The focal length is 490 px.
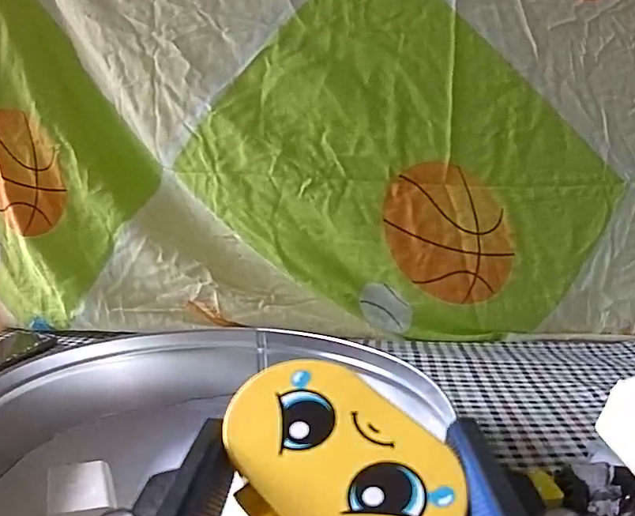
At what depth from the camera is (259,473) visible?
0.097 meters

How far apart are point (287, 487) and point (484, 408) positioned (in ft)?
1.050

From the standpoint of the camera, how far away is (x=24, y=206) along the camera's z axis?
0.508 meters

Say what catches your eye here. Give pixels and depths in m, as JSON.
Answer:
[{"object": "cookie tin", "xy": [37, 399], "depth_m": 0.271}, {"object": "yellow toy", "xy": [349, 486], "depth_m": 0.093}]

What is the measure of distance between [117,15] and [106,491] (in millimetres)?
512

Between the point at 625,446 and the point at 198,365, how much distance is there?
29.5cm

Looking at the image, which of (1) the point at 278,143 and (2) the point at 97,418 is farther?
(1) the point at 278,143

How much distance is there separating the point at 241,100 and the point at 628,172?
0.467 metres

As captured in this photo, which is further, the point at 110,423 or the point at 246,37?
the point at 246,37

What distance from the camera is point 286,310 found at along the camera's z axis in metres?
0.560

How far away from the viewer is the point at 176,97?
1.650ft

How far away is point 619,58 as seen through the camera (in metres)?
0.486

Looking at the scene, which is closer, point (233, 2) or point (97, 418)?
point (97, 418)

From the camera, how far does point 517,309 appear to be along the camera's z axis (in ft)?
1.762

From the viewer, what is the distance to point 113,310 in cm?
53.9

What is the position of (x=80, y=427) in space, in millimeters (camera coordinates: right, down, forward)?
(-172, 117, 301)

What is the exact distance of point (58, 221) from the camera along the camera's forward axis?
1.719 ft

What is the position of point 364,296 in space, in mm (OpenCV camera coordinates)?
(54, 44, 550)
